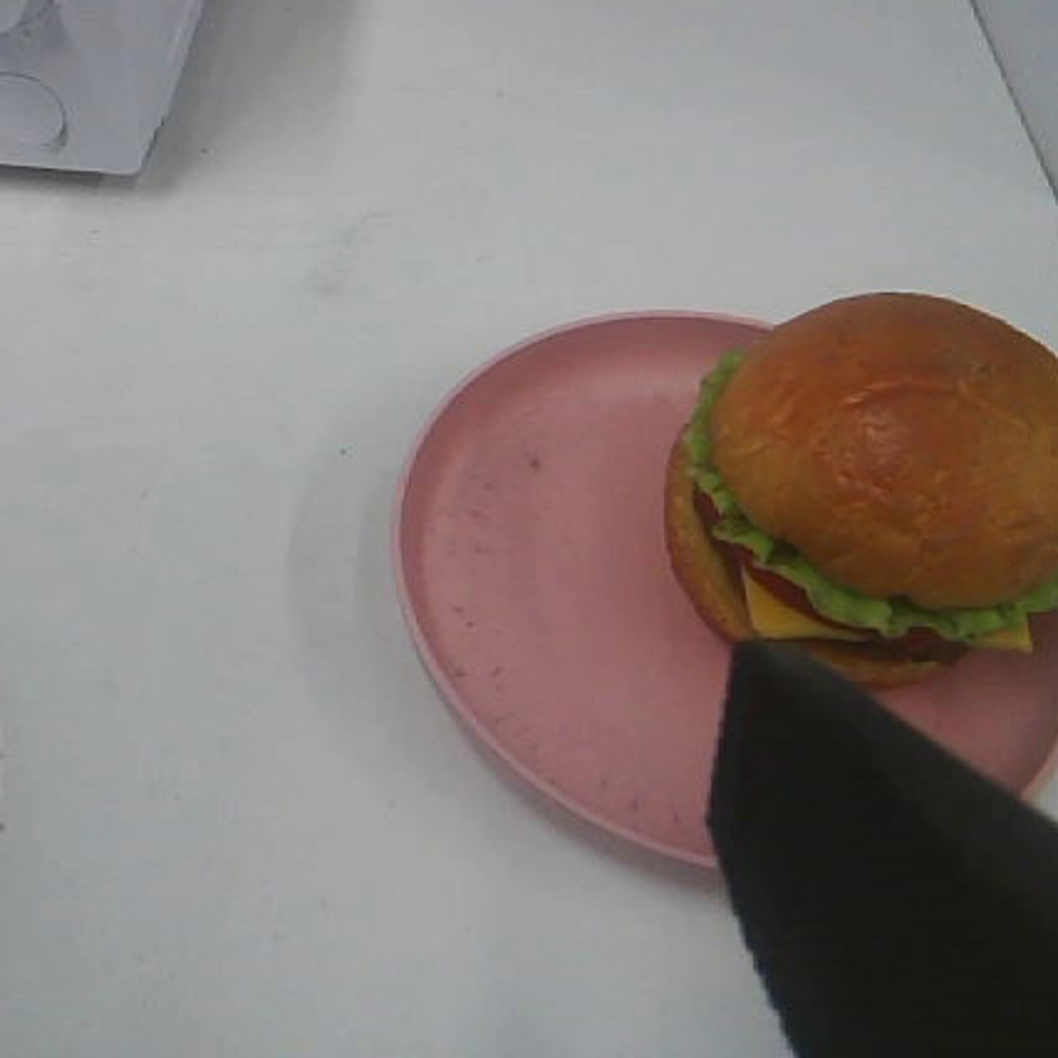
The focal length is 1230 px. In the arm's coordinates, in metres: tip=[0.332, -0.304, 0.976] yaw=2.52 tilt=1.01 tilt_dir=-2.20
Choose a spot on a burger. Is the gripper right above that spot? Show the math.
Burger: at (880, 489)
Spot straight below the gripper: below the image
Offset right in the image ≈ 0.152 m
Offset up in the image ≈ 0.142 m
Image right, in the arm's axes = (cos(yaw), sin(yaw)) = (cos(2.52), sin(2.52)) = (-0.813, 0.582)
Image up, in the arm's axes = (-sin(yaw), cos(yaw)) = (-0.582, -0.813)
Move = offset right × image right + offset up × image up = 0.152 × (-0.813, 0.582) + 0.142 × (-0.582, -0.813) = (-0.206, -0.027) m
Target = tip + move = (0.332, -0.304) + (-0.206, -0.027) = (0.126, -0.331) m
Distance to move = √((-0.206)² + (-0.027)²) = 0.208 m
Lined up (within 0.02 m)? 0.208 ≥ 0.02, so no
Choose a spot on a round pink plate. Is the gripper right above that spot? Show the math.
Round pink plate: at (556, 588)
Spot straight below the gripper: below the image
Offset right in the image ≈ 0.078 m
Offset up in the image ≈ 0.153 m
Image right, in the arm's axes = (cos(yaw), sin(yaw)) = (cos(2.52), sin(2.52)) = (-0.813, 0.582)
Image up, in the arm's axes = (-sin(yaw), cos(yaw)) = (-0.582, -0.813)
Move = offset right × image right + offset up × image up = 0.078 × (-0.813, 0.582) + 0.153 × (-0.582, -0.813) = (-0.152, -0.079) m
Target = tip + move = (0.332, -0.304) + (-0.152, -0.079) = (0.180, -0.383) m
Distance to move = √((-0.152)² + (-0.079)²) = 0.171 m
Lined up (within 0.02 m)? 0.171 ≥ 0.02, so no
